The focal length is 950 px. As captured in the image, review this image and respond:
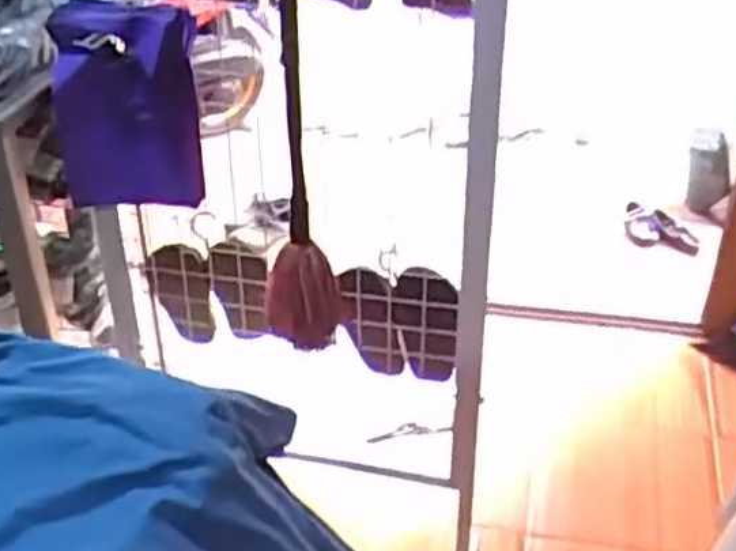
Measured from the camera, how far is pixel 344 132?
1.32 meters

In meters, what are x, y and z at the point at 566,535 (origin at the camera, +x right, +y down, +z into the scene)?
(0.390, 0.511, 1.878)

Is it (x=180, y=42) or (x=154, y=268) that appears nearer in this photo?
(x=180, y=42)

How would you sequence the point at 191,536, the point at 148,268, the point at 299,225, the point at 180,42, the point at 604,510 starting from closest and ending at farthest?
1. the point at 191,536
2. the point at 180,42
3. the point at 299,225
4. the point at 148,268
5. the point at 604,510

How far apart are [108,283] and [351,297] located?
0.45 m

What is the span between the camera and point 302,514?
2.116ft

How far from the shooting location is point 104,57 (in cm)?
122.9

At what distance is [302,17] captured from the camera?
1.17 m

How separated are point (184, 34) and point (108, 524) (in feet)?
2.71

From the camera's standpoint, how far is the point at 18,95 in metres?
1.25

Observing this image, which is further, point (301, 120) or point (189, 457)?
point (301, 120)

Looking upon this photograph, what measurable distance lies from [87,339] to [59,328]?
64 mm

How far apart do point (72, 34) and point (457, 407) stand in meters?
0.77

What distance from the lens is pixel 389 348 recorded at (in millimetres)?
1502

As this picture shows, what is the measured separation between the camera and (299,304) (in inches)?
54.05

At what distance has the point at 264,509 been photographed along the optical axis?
60.5cm

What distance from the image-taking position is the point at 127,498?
0.56 metres

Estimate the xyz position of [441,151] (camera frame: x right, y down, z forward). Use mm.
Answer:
(115, -195, 1501)

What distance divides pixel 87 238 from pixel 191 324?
219 mm

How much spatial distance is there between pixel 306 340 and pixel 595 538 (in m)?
0.82

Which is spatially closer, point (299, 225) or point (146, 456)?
point (146, 456)

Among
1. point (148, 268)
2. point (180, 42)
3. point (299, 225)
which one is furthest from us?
point (148, 268)

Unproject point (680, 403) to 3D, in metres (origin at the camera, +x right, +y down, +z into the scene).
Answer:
(0.694, 0.284, 2.127)
